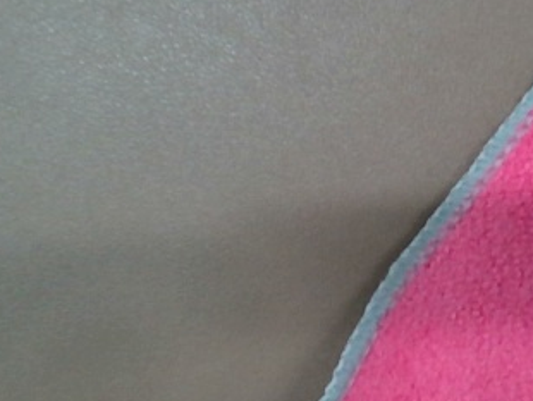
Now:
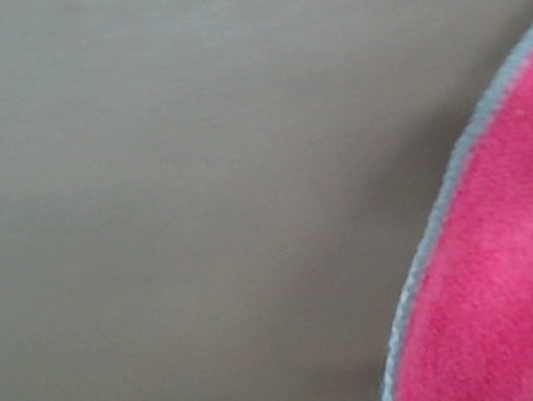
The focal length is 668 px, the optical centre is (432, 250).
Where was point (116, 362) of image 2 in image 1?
out of view
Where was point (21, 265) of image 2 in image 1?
out of view
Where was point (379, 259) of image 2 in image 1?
[219, 271]
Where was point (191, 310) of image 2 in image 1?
out of view
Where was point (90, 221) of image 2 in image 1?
out of view
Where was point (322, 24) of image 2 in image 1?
out of view
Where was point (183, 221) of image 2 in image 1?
out of view
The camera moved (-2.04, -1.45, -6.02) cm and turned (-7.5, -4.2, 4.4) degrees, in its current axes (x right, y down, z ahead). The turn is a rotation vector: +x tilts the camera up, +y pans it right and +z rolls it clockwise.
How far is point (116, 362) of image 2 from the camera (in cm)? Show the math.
Match in image 1: out of view, so can't triangulate
Depth by eye ≈ 23.0 cm
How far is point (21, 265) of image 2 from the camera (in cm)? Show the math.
Match in image 1: out of view, so can't triangulate
Depth by eye ≈ 22.1 cm
